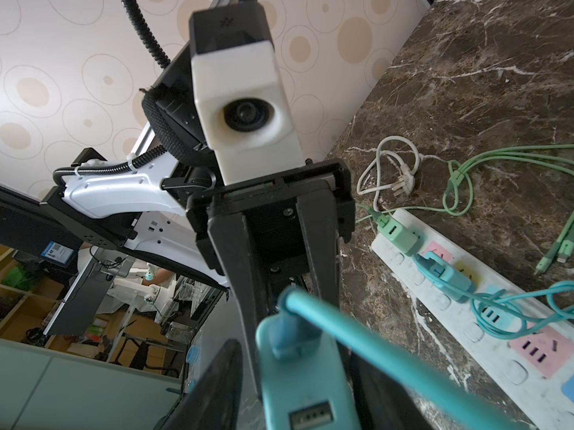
[request] How far do I shift left or right to line up with the white power strip at [514, 366]?
(A) right 0.194 m (B) left 0.194 m
[reply] A
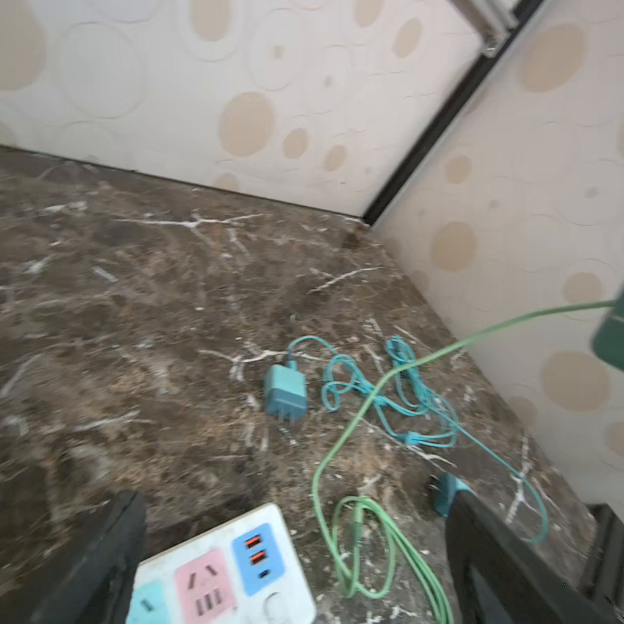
[request] How far do I shift left or right to line up with the power strip at [227, 577]?
(A) right 0.045 m (B) left 0.045 m
[reply] B
